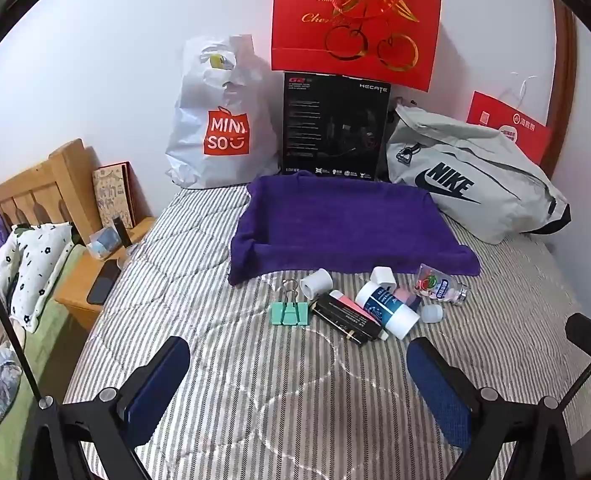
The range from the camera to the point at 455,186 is 16.5 in.
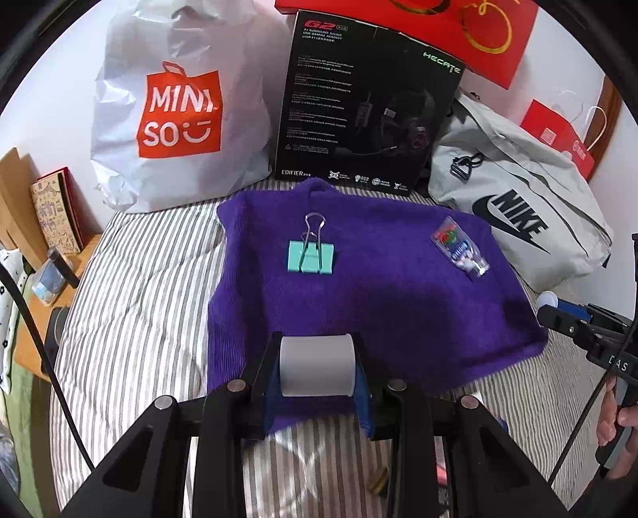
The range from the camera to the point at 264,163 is 11.4 in.
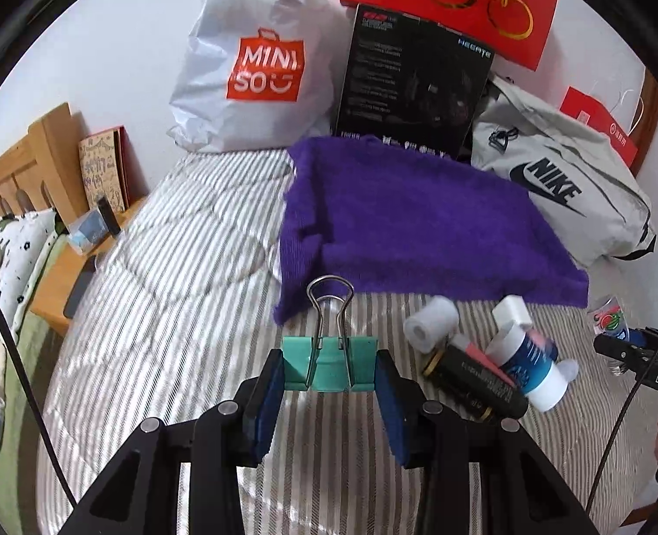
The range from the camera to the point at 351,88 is 12.7 in.
